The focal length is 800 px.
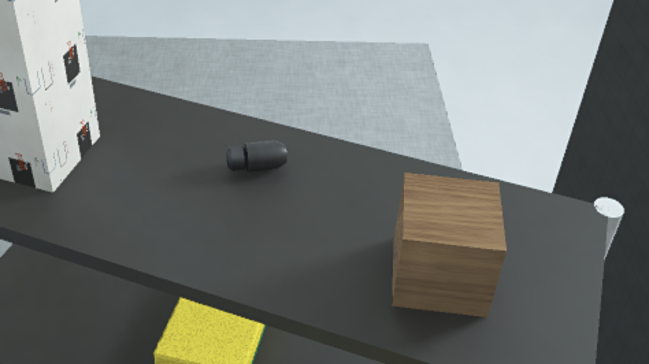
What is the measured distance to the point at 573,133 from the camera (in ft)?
5.171

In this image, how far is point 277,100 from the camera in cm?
126.4

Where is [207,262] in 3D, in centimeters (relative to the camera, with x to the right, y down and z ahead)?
(-7.6, 5.2, 51.6)

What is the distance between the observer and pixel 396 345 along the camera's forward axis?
1.562ft

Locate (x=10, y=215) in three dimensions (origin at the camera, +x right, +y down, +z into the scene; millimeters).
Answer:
(-214, 23, 536)

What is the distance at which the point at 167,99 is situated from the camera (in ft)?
2.119

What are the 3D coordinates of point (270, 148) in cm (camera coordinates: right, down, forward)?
(-3.9, -2.4, 57.4)

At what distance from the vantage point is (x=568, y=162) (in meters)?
1.598

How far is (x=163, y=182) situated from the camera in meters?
0.570

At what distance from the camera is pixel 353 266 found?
1.709ft

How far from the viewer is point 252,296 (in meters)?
0.497

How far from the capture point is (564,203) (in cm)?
57.9
